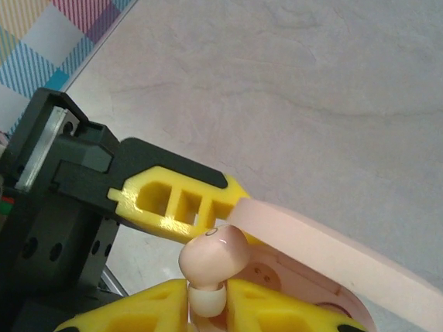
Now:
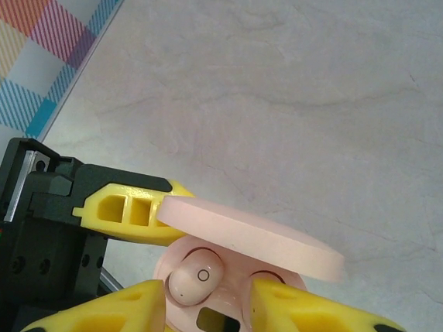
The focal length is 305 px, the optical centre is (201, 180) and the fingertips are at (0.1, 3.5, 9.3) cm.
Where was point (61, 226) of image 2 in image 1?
[81, 205]
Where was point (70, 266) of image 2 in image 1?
[76, 252]
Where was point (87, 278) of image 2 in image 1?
[91, 267]
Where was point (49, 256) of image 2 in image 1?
[62, 240]
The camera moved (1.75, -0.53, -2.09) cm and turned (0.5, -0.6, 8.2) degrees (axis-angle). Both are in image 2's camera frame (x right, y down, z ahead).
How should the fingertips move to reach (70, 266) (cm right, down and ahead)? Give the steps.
In image 1: (76, 252)
Lens distortion: small
Without the rotation = (76, 252) rotated by (-0.5, 0.6, -8.2) degrees = (91, 271)
Shift in x = 91 - 70 = 21 px
Pixels from centre = 91 - 201 = -110 px
Depth = (focal length · move right - pixels from centre · move ahead) / shift = (305 · 1.75 - (-110) · (-2.09)) / 21 = (533.75 - 229.9) / 21 = 303.85 / 21 = 14.5 cm
Right of the camera = (x - centre x) · depth / focal length = (70 - 201) · 14.5 / 305 = -6.2 cm
Down from the camera = (y - centre y) · depth / focal length = (266 - 180) · 14.5 / 305 = 4.1 cm
From the fingertips = (right, down, depth) - fingertips = (-6.2, 4.1, 14.5) - (0.1, 3.5, 9.3) = (-6.3, 0.6, 5.2) cm
Between the fingers? no
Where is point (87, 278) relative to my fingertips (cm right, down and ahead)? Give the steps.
In image 1: (91, 267)
Lens distortion: small
Without the rotation = (91, 267) rotated by (-0.5, 0.6, -8.2) degrees = (108, 284)
Shift in x = 108 - 87 = 21 px
Pixels from centre = 108 - 201 = -93 px
Depth = (focal length · move right - pixels from centre · move ahead) / shift = (305 · 1.75 - (-93) · (-2.09)) / 21 = (533.75 - 194.37) / 21 = 339.38 / 21 = 16.2 cm
Right of the camera = (x - centre x) · depth / focal length = (87 - 201) · 16.2 / 305 = -6.1 cm
Down from the camera = (y - centre y) · depth / focal length = (278 - 180) · 16.2 / 305 = 5.2 cm
From the fingertips = (right, down, depth) - fingertips = (-6.1, 5.2, 16.2) - (0.1, 3.5, 9.3) = (-6.2, 1.7, 6.9) cm
Between the fingers? no
